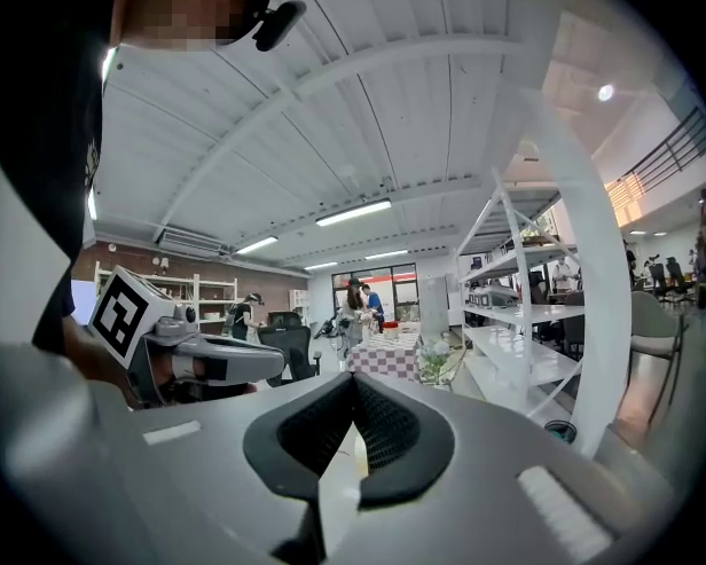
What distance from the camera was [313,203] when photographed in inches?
106.30

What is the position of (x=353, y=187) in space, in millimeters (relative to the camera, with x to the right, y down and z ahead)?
(8, -1413, 2385)

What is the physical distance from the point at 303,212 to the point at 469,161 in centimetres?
272.1

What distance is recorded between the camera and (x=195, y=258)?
3414mm

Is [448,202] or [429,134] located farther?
[448,202]

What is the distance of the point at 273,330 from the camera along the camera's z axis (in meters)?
1.523

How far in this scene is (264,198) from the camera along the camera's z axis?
7.792 ft

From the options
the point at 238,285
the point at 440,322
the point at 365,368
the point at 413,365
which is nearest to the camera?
the point at 413,365

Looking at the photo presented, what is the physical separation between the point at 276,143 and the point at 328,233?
2.506 metres

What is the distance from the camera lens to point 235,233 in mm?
3289

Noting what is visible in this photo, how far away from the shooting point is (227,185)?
6.213ft

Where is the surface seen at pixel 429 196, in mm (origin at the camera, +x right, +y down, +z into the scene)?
(1138, -1291, 2320)

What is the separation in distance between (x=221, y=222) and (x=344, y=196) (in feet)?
7.866

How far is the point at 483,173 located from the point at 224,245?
532.8 cm

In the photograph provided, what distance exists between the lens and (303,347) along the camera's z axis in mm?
1591

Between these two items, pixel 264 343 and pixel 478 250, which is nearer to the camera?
pixel 264 343

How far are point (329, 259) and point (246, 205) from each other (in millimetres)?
2852

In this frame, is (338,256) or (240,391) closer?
(240,391)

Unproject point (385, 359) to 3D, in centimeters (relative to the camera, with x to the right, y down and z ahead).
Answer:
(30.4, 71.5, 151.5)

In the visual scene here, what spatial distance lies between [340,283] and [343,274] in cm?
29.4

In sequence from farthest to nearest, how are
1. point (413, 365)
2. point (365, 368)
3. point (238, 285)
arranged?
point (238, 285)
point (365, 368)
point (413, 365)

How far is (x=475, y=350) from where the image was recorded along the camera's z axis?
96.10 inches

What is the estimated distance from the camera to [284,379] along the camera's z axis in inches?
58.17
